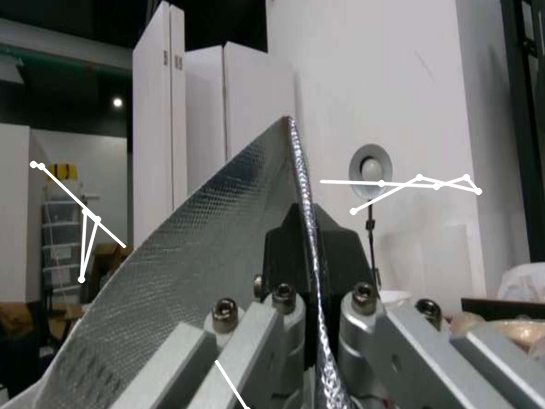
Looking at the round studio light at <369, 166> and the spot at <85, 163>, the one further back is the spot at <85, 163>.
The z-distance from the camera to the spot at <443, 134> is 0.96 m.
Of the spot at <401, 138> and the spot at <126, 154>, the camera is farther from the spot at <126, 154>.
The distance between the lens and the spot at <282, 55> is 1.89 m.
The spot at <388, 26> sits 1.16 m from the camera.
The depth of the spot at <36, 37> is 3.69 m.
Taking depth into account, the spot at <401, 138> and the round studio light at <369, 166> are 0.32 m apart.
